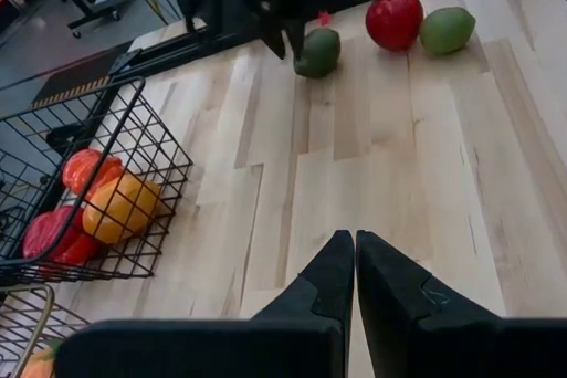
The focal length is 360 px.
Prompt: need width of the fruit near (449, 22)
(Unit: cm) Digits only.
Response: 5.6

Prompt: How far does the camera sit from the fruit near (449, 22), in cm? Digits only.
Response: 38.9

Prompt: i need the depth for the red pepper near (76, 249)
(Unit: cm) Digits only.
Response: 40.2

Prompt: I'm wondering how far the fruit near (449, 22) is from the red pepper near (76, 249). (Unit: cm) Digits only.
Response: 48.7

